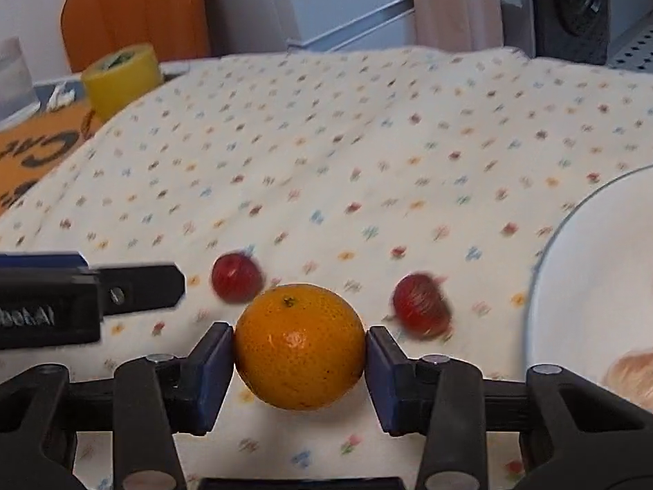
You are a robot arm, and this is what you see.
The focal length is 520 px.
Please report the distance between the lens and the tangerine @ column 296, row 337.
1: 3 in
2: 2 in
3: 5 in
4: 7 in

3

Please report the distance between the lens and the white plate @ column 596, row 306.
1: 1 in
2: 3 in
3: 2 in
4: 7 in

4

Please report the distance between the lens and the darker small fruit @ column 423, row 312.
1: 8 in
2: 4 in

1

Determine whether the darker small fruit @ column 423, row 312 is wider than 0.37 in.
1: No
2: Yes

2

